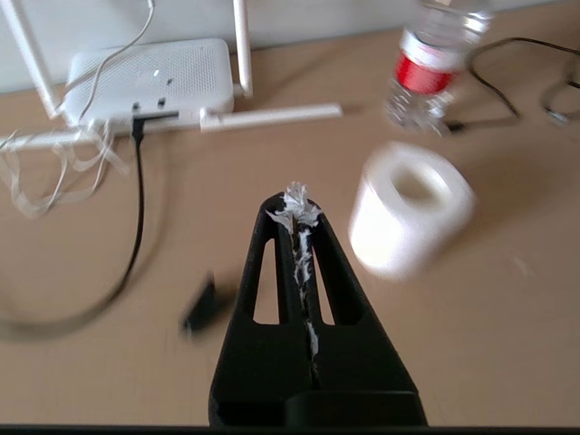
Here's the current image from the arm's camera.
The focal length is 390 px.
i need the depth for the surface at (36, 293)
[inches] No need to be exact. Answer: 15 in
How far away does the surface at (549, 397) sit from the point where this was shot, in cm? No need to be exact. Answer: 34 cm
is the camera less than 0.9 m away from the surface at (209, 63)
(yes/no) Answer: yes
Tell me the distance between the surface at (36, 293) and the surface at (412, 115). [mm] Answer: 460 mm
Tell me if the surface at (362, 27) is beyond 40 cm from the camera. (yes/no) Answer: yes
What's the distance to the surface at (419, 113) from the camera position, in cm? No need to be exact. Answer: 47 cm
